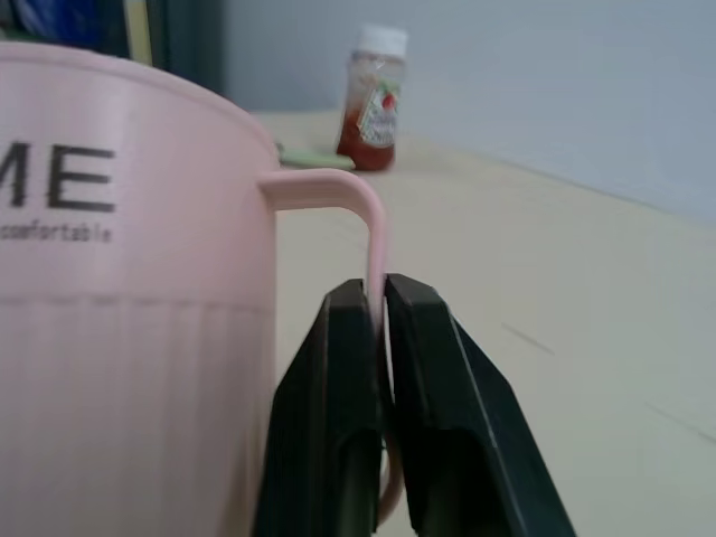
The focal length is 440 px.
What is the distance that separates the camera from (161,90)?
0.260 feet

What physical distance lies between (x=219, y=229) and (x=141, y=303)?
0.020 m

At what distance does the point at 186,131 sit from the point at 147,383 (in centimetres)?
4.5

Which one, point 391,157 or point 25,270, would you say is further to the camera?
point 391,157

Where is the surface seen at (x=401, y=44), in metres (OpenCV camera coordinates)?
(0.054, -0.238, 0.472)

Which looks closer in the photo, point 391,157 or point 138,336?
point 138,336

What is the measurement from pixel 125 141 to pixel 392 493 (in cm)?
7.9

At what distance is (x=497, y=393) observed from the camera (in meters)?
0.064

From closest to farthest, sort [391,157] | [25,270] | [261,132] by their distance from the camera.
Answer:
[25,270] < [261,132] < [391,157]

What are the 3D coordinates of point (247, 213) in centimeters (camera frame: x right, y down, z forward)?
(-2.1, -1.1, 9.0)

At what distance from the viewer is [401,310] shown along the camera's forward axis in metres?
0.074

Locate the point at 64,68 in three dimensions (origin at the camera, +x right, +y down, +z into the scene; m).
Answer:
(-0.048, -0.033, 0.073)

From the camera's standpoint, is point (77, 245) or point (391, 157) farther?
point (391, 157)

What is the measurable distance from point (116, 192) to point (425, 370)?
0.188 feet

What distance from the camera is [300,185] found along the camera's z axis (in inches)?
3.74

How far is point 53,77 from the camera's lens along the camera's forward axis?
0.236ft

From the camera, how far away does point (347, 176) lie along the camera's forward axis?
0.093 meters

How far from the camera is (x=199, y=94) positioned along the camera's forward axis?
0.085 m

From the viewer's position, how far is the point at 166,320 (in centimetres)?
7.4

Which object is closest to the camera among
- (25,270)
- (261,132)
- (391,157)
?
(25,270)

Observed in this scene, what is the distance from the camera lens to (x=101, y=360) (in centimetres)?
6.9

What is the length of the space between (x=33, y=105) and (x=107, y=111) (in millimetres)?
11
